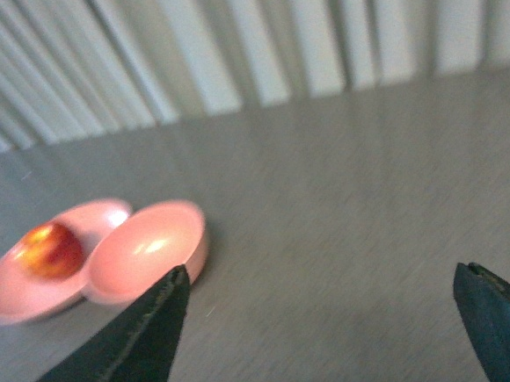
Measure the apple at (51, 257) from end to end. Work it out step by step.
Physical span ≈ 7.1 cm
Edges: (32, 231), (67, 277)
Span in the image = √((67 - 32)² + (277 - 231)²) = 58 px
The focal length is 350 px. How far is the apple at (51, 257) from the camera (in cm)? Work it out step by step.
Depth = focal length × physical span / span in the image = 350 × 7.1 / 58 = 42.8 cm
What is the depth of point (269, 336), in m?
0.321
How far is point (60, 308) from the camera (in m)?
0.411
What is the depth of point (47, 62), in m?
0.735
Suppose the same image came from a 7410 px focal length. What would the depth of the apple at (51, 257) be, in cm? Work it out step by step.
Depth = focal length × physical span / span in the image = 7410 × 7.1 / 58 = 907.1 cm
